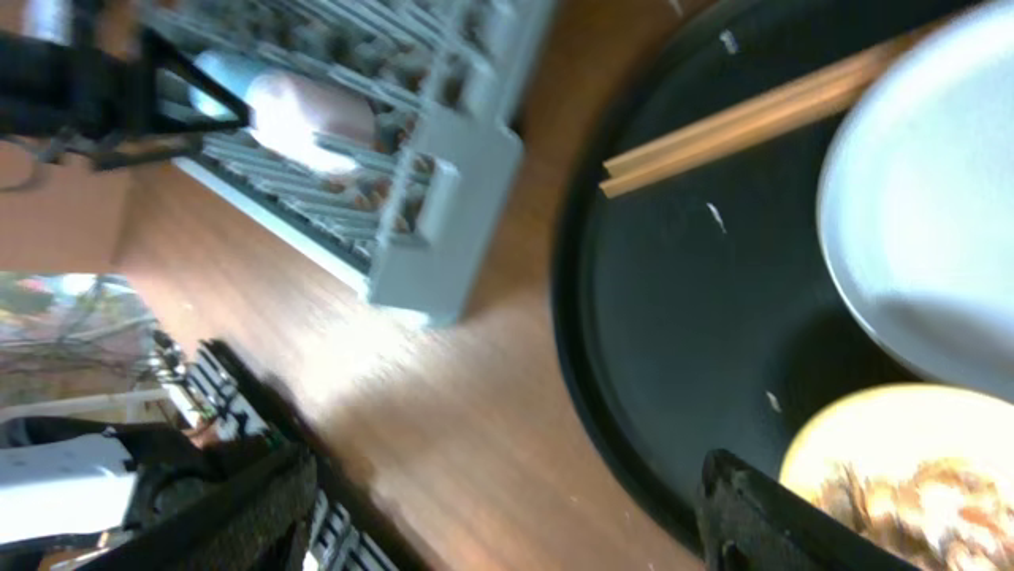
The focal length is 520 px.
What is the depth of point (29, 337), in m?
2.04
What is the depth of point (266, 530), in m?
0.08
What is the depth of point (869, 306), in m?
0.27
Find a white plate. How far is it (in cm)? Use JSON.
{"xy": [935, 208], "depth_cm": 26.1}
